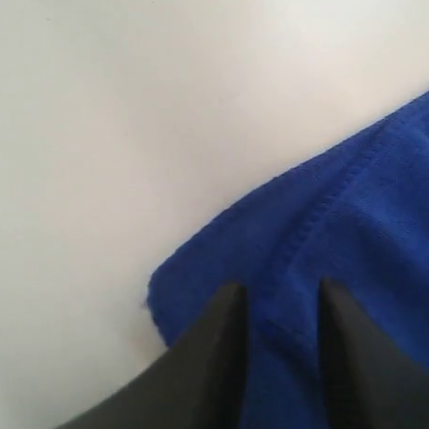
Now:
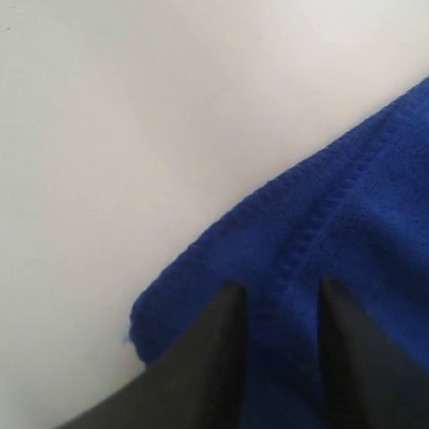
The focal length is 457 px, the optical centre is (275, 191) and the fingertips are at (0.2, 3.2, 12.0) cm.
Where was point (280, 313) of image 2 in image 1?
[280, 291]
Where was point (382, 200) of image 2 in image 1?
[372, 201]
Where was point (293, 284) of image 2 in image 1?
[293, 267]
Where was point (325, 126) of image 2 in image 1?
[320, 135]
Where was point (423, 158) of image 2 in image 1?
[409, 168]
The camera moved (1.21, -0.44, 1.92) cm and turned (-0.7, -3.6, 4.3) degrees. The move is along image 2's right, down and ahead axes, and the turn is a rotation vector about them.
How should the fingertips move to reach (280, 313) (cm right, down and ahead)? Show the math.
Match in image 1: (280, 291)
Lens distortion: small
Corrected for the turn = (280, 291) rotated by (0.7, 3.6, -4.3) degrees = (316, 284)
Parallax in x = 316 - 280 = 36 px
Pixels from centre = 316 - 275 = 41 px
Depth = (focal length * move right - pixels from centre * move ahead) / parallax = (457 * 1.21 - 41 * 1.92) / 36 = (552.97 - 78.72) / 36 = 474.25 / 36 = 13.2 cm
Right of the camera = (x - centre x) * depth / focal length = (280 - 275) * 13.2 / 457 = 0.1 cm
Down from the camera = (y - centre y) * depth / focal length = (313 - 191) * 13.2 / 457 = 3.5 cm
Offset = (right, down, depth) - fingertips = (0.1, 3.5, 13.2) - (0.2, 3.2, 12.0) = (-0.1, 0.3, 1.2) cm
Between the fingers? maybe
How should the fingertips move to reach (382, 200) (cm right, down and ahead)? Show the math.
Match in image 1: (372, 201)
Lens distortion: small
Corrected for the turn = (372, 201) rotated by (0.7, 3.6, -4.3) degrees = (403, 187)
Parallax in x = 403 - 382 = 21 px
Pixels from centre = 403 - 275 = 128 px
Depth = (focal length * move right - pixels from centre * move ahead) / parallax = (457 * 1.21 - 128 * 1.92) / 21 = (552.97 - 245.76) / 21 = 307.21 / 21 = 14.6 cm
Right of the camera = (x - centre x) * depth / focal length = (382 - 275) * 14.6 / 457 = 3.4 cm
Down from the camera = (y - centre y) * depth / focal length = (200 - 191) * 14.6 / 457 = 0.3 cm
Offset = (right, down, depth) - fingertips = (3.4, 0.3, 14.6) - (0.2, 3.2, 12.0) = (3.2, -2.9, 2.6) cm
Between the fingers? no
